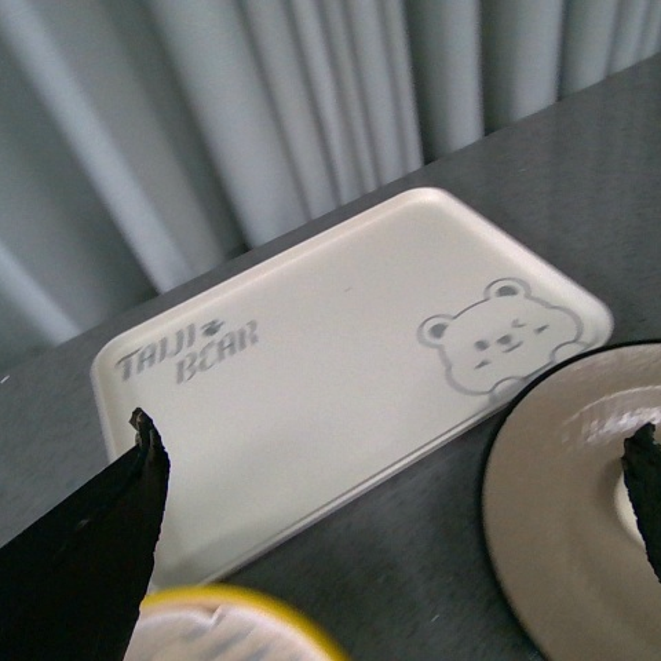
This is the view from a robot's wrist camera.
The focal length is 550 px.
1. Give the two-axis move, ignoring depth, that centers the gripper on the plate near (581, 585). [inches]
4.5 in to the right and 7.0 in down
2. Depth estimate for the plate near (581, 585), please. [inches]
10.9 in
